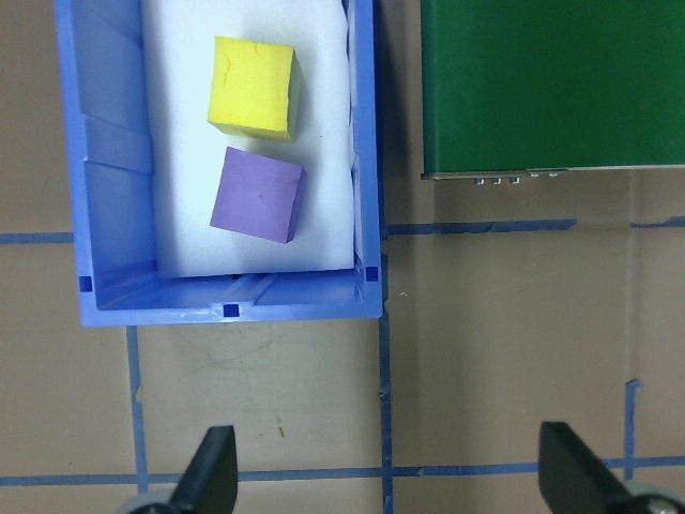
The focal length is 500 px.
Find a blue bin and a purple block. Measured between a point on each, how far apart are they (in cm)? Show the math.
Blue bin: at (108, 213), depth ≈ 35.2 cm
Purple block: at (257, 195), depth ≈ 37.0 cm
Offset in the image plane ≈ 10.4 cm
Depth offset = 37.0 - 35.2 = 1.8 cm
Straight-line distance = sqrt(offset in the image plane^2 + depth offset^2) = sqrt(10.4^2 + 1.8^2) = 10.6 cm
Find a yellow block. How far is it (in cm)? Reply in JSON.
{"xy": [253, 88], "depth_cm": 36.3}
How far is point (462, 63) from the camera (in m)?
0.385
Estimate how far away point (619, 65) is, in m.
0.387
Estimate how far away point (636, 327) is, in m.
0.473
